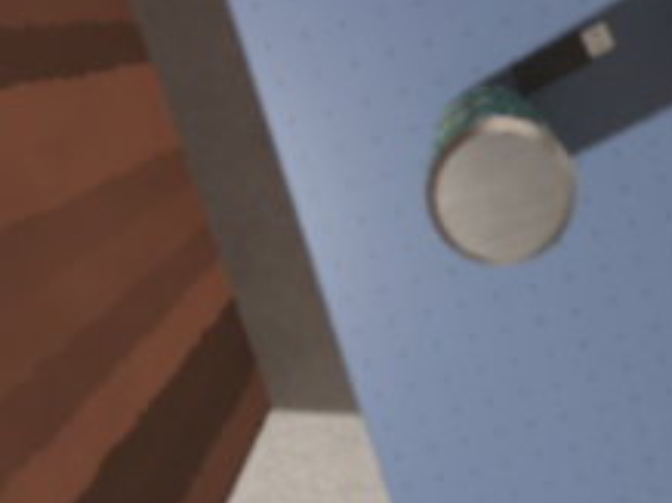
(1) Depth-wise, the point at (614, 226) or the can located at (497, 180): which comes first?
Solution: the can located at (497, 180)
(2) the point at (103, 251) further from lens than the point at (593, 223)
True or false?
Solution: true
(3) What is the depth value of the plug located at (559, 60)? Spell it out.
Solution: four hundred eleven millimetres
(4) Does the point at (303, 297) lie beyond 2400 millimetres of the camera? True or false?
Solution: false
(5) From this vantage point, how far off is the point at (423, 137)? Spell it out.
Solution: four hundred thirty-six millimetres
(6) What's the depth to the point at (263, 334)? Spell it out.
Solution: one thousand two hundred eighty-nine millimetres
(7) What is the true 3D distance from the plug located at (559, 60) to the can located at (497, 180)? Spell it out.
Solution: one hundred thirty-five millimetres
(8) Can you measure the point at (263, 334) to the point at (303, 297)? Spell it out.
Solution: eighty-one millimetres
